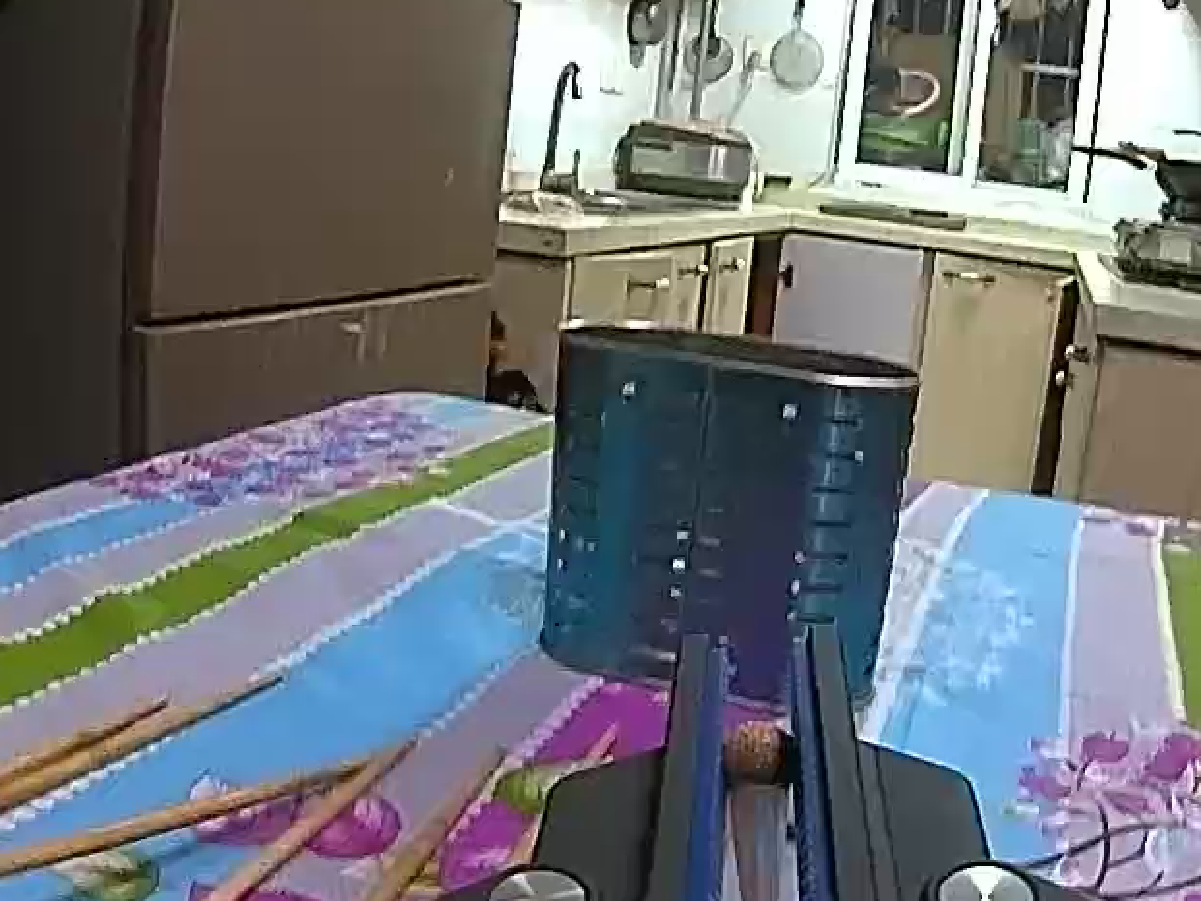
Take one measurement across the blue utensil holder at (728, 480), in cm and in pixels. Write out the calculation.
Actual span ≈ 14.2 cm
Edge pixels: (551, 493), (895, 538)
Apparent span = √((895 − 551)² + (538 − 493)²) = 347 px
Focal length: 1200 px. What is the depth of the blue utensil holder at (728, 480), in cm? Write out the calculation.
Distance = focal length × actual span / apparent span = 1200 × 14.2 / 347 = 49.1 cm
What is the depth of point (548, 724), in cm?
43.2
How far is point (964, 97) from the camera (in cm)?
358.6
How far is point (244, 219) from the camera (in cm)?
99.4
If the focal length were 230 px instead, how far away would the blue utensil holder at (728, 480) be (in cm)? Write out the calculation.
Distance = focal length × actual span / apparent span = 230 × 14.2 / 347 = 9.4 cm
